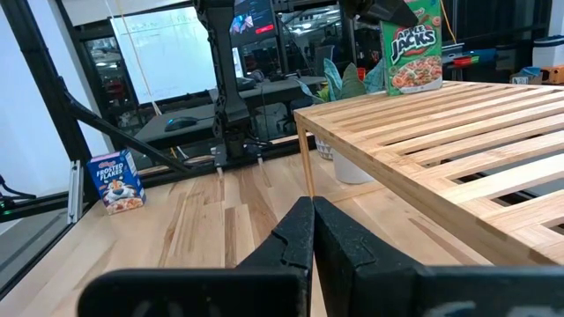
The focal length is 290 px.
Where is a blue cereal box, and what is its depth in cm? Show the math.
Pixel: (112, 168)
Edges: (107, 155), (127, 210)
Span in the image = √((127 − 107)² + (210 − 155)²) = 59 px
Actual span ≈ 12.4 cm
Depth = focal length × actual span ÷ span in the image = 290 × 12.4 ÷ 59 = 60.9 cm
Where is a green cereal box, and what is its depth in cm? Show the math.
Pixel: (411, 44)
Edges: (383, 47), (441, 46)
Span in the image = √((441 − 383)² + (47 − 46)²) = 58 px
Actual span ≈ 7.8 cm
Depth = focal length × actual span ÷ span in the image = 290 × 7.8 ÷ 58 = 39.0 cm
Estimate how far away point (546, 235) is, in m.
0.110
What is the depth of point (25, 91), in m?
2.310
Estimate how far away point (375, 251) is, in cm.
6.5
